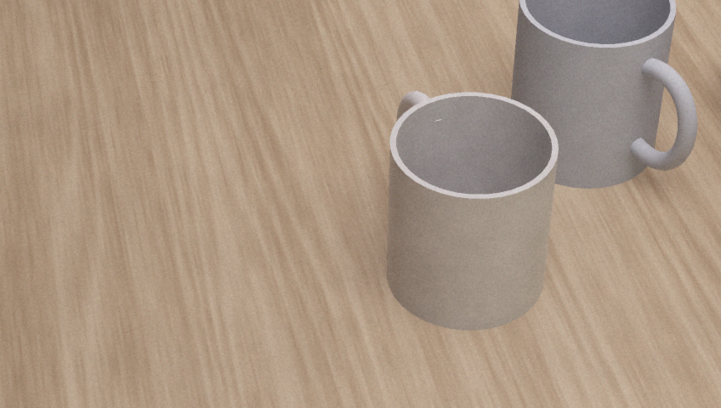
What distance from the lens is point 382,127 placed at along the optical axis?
95.2 centimetres

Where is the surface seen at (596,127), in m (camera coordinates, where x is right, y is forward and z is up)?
(0.124, 0.885, 0.040)

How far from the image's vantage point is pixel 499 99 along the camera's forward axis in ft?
2.728

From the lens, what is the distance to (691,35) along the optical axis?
1022mm

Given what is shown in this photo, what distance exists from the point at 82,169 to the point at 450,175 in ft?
0.676

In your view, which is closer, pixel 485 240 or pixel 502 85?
pixel 485 240

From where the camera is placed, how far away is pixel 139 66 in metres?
0.994

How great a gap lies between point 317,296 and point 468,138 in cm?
11.1

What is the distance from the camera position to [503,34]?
1.021m

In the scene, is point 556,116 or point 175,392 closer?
point 175,392

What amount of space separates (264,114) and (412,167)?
143 mm

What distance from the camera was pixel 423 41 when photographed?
3.331 ft

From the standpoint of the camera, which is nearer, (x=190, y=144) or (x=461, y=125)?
(x=461, y=125)

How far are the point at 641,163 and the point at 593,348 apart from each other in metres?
0.139

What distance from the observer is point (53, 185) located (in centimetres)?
91.2

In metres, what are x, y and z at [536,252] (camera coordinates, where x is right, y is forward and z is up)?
(0.085, 0.818, -0.024)

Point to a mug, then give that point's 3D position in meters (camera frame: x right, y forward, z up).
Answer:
[602,85], at (0.125, 0.867, 0.061)

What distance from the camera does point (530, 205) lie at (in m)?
0.790
